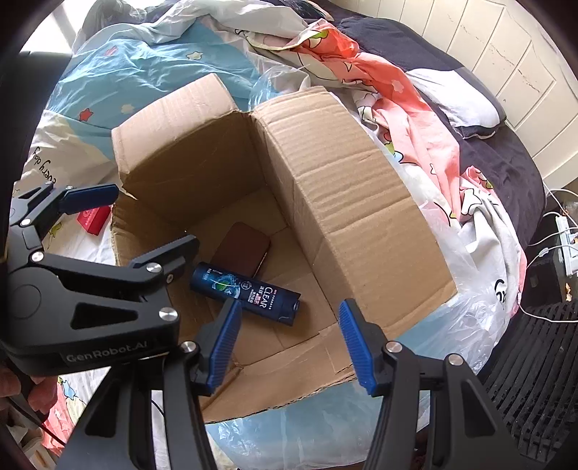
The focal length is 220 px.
I'm wondering how far point <253, 140> is from point <274, 398>. (Unit: mm) Number only. Answer: 252
What's the z-distance of point <337, 352> from the camera, in mm? Number only. Answer: 180
Which is nearer to the camera, would you say: point <226, 276> or point <360, 299>? Answer: point <360, 299>
Which is nearer to the camera, would you say: point <253, 140> or point <402, 74>? Answer: point <253, 140>
